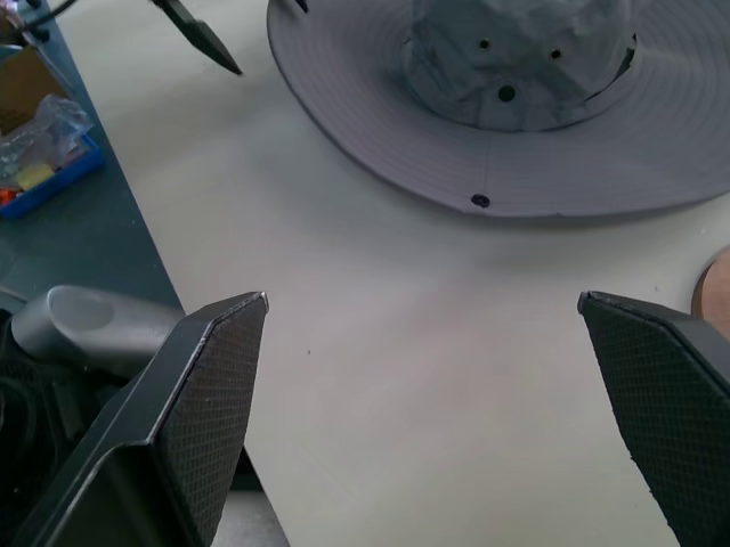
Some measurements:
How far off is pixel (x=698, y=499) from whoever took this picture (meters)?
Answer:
0.066 m
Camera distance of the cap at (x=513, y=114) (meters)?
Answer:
0.217 m
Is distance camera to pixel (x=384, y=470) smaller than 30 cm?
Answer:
yes
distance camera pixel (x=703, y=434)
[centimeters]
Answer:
6.4 cm
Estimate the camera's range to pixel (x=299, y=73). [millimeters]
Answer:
229 mm
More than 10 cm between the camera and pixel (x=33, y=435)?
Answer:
yes
